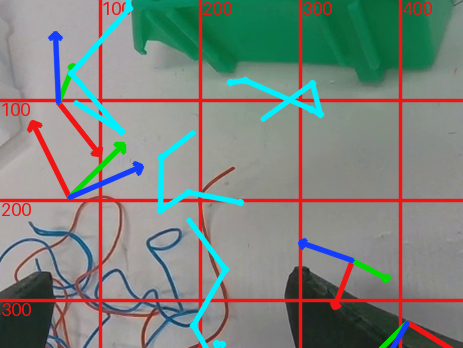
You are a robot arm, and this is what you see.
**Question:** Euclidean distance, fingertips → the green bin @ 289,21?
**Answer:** 0.136 m away.

